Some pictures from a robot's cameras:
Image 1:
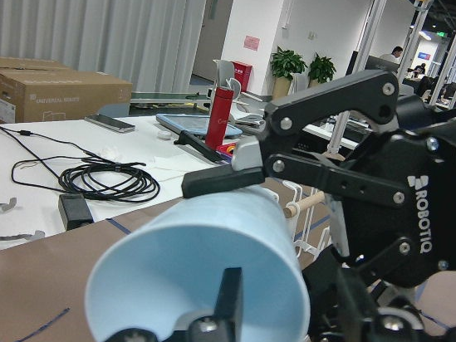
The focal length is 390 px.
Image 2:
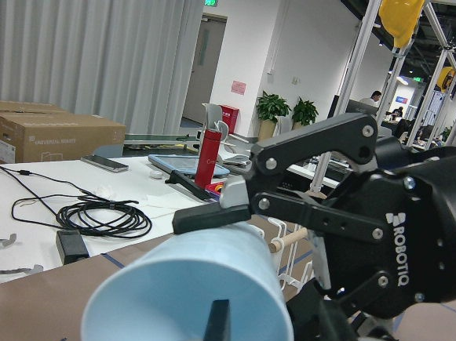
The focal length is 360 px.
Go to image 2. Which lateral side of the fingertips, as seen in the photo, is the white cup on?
Left
